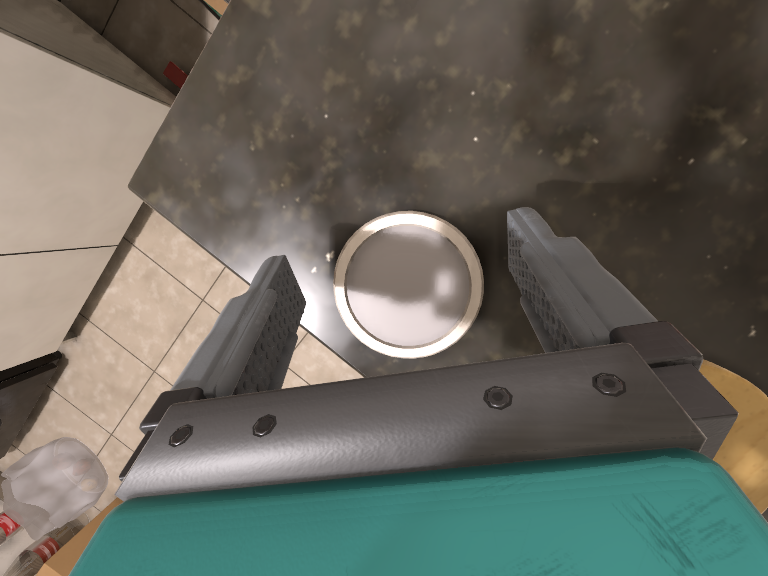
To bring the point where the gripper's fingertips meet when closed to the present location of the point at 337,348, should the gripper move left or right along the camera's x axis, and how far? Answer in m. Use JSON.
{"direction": "left", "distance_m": 0.033}

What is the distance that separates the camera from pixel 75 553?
3.888 feet

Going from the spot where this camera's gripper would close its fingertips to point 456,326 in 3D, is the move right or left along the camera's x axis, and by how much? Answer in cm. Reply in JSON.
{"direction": "right", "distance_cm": 3.3}

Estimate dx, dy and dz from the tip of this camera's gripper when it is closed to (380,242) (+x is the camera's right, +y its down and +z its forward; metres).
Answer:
(-0.008, -0.012, 0.029)

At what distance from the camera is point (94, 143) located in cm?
79.7

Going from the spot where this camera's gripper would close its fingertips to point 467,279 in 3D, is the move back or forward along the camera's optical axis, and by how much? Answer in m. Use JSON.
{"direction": "forward", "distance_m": 0.028}

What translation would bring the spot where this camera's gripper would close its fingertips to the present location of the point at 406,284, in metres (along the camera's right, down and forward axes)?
(0.006, 0.010, 0.032)

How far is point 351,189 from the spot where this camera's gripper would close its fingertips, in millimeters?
54

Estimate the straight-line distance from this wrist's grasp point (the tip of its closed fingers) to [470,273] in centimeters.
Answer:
4.6

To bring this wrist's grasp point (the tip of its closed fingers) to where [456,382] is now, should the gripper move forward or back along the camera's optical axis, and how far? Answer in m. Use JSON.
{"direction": "back", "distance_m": 0.090}

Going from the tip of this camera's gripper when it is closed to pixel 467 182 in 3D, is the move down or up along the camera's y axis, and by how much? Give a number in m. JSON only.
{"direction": "up", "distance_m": 0.041}

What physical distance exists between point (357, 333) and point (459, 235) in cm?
7.6

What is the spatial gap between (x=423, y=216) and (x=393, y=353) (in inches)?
2.99

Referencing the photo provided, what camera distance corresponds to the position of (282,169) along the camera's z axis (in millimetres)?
183

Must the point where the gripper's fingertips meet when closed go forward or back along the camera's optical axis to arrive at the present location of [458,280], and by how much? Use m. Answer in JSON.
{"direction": "forward", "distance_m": 0.028}

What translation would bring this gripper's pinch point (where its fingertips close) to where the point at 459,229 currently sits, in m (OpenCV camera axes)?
(0.033, -0.018, 0.026)

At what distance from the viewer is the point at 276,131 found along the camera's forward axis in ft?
0.589

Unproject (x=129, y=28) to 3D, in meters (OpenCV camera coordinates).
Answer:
(-0.774, -0.789, 1.045)

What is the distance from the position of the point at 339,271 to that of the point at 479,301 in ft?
0.249

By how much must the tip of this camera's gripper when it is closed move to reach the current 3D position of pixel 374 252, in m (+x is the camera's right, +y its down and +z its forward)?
(-0.011, -0.007, 0.030)
